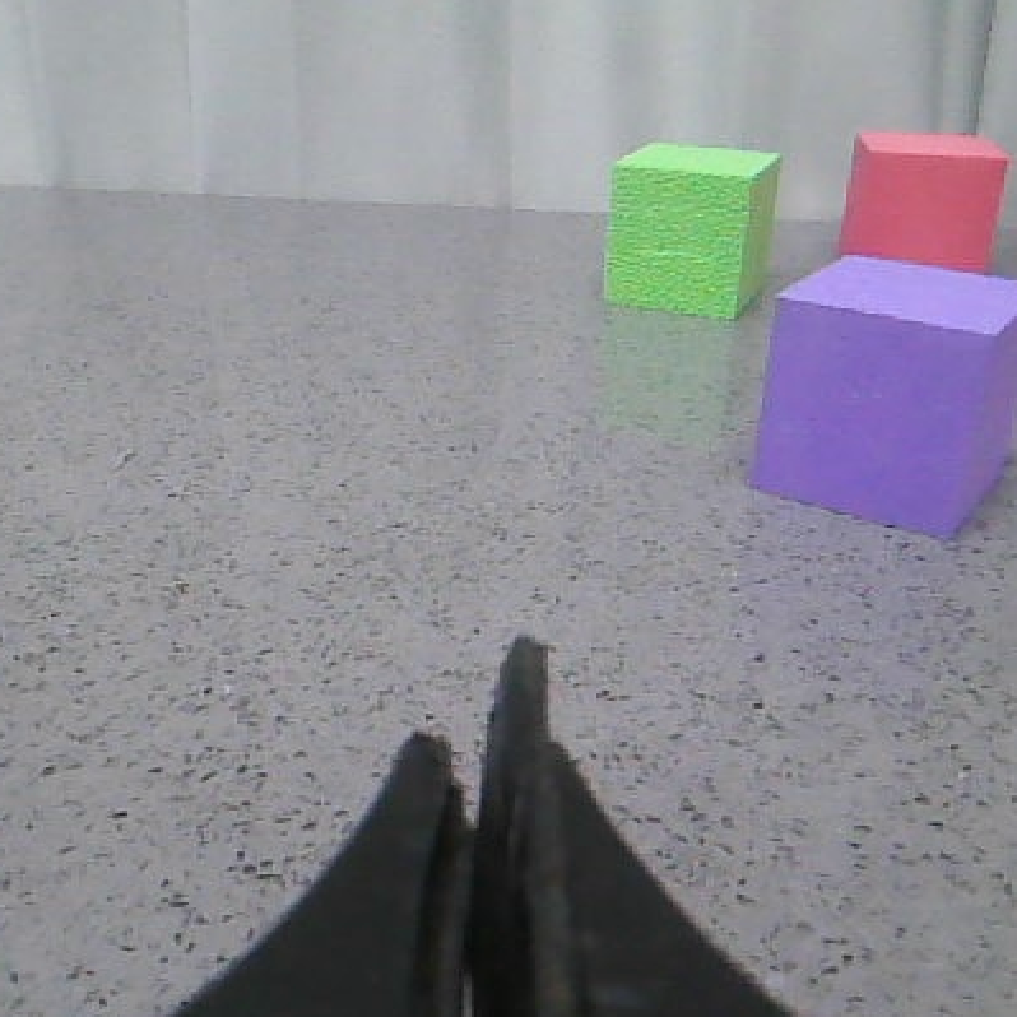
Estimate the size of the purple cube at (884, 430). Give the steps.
True size ≈ 7.9 cm
Edge pixels: (867, 519), (917, 267)
Size in pixels = √((917 − 867)² + (519 − 267)²) = 257 px
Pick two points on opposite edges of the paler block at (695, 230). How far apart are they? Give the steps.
True size ≈ 7.1 cm
Edge pixels: (610, 222), (770, 237)
Size in pixels = √((770 − 610)² + (237 − 222)²) = 161 px
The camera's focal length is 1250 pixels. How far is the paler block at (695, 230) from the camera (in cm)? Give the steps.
Distance from the camera = focal length × true size ÷ size in pixels = 1250 × 7.1 ÷ 161 = 55.1 cm
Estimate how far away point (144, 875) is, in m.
0.22
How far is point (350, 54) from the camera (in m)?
0.70
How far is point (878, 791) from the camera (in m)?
0.25
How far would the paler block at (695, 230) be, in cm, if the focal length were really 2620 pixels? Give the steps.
Distance from the camera = focal length × true size ÷ size in pixels = 2620 × 7.1 ÷ 161 = 115.5 cm
